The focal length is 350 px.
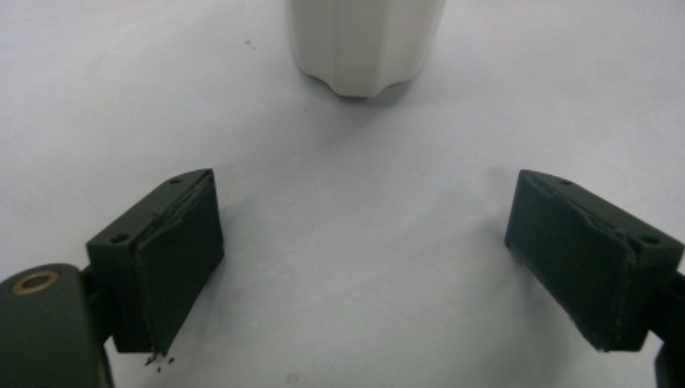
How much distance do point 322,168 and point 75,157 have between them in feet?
0.263

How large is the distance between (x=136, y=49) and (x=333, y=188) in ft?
0.308

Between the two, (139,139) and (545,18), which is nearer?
(139,139)

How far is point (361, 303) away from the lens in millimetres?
96

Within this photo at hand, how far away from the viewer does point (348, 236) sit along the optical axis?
10.3cm

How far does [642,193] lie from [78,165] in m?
0.180

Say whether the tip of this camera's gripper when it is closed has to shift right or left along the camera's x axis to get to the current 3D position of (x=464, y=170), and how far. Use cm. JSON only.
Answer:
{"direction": "right", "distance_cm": 2.9}

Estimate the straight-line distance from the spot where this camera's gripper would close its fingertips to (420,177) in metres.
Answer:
0.017

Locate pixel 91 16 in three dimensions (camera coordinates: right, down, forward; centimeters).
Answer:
(-9.9, -7.0, 13.7)

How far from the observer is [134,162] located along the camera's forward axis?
11.2 cm

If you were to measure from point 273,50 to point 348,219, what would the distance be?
0.072 m

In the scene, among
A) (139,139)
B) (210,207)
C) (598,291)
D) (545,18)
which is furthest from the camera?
(545,18)

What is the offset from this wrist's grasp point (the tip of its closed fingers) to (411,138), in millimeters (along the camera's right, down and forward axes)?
(13, -21, 6)

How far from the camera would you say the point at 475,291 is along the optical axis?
98mm

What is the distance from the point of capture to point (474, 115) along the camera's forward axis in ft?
0.398

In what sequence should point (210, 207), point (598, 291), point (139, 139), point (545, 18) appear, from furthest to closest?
point (545, 18)
point (139, 139)
point (210, 207)
point (598, 291)

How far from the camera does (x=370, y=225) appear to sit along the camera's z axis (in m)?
0.105

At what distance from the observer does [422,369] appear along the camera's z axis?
0.090 meters

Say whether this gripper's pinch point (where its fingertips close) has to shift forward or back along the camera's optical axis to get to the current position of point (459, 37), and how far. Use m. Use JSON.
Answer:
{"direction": "forward", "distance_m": 0.024}

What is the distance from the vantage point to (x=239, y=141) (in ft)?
0.380

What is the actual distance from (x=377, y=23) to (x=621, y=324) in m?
0.087

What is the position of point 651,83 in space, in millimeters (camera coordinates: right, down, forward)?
(114, -41, 129)

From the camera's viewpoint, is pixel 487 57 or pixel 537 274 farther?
pixel 487 57

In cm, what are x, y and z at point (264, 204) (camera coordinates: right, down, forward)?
(-2.4, 0.3, 10.7)

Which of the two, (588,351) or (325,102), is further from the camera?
(325,102)

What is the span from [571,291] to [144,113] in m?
0.133

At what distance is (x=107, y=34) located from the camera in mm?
134
